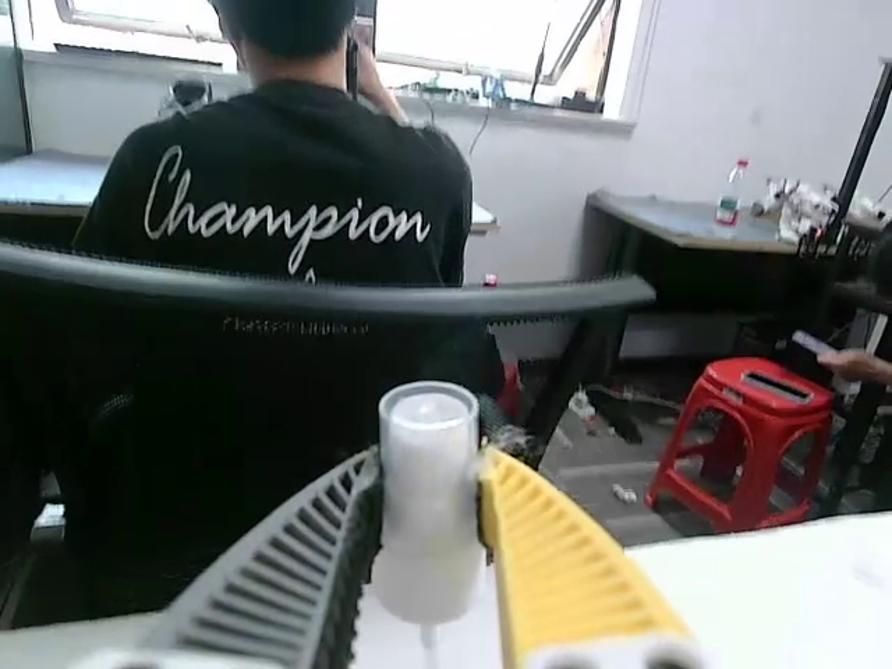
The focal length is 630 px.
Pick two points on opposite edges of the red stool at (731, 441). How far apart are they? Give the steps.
Real size ≈ 40.5 cm
Edges: (678, 422), (819, 474)
Size in pixels = √((819 - 678)² + (474 - 422)²) = 150 px
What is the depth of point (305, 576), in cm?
8.9
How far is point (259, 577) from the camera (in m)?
0.09
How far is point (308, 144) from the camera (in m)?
0.56
